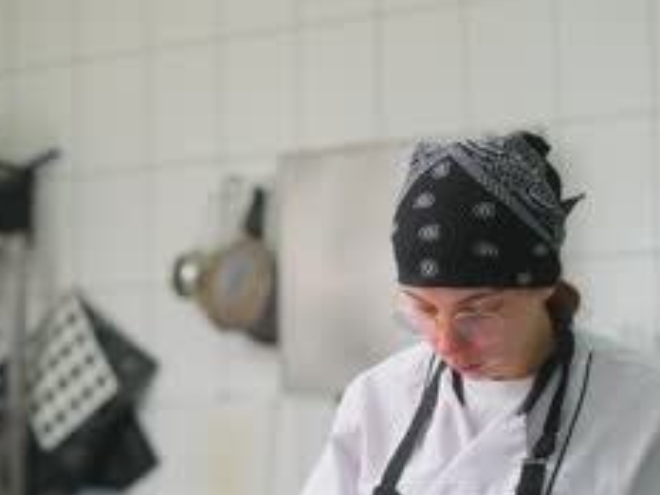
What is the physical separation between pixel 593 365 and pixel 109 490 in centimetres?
286

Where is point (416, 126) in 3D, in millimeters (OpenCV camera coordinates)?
(202, -283, 4650)

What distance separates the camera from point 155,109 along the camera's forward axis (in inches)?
201

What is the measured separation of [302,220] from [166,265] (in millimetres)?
498

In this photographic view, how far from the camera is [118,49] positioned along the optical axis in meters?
5.22

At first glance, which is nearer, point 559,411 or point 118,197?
point 559,411

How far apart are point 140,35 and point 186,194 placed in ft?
1.52

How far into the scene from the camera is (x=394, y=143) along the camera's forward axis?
4637 mm

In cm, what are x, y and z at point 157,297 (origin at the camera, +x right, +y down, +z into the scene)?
(-45, 13, 506)

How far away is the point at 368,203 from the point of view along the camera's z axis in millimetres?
4626

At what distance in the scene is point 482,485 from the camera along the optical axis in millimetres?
2411

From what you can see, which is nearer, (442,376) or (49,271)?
(442,376)

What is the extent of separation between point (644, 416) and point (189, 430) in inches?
106

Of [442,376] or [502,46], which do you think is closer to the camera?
[442,376]

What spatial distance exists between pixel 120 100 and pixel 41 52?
0.33 meters

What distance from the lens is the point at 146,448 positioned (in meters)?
5.04

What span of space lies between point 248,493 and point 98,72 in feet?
4.04

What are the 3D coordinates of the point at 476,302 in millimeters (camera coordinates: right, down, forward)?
(173, 66, 2337)

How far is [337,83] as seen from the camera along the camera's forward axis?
15.7 feet

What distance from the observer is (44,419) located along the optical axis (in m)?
5.16

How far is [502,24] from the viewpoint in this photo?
455cm
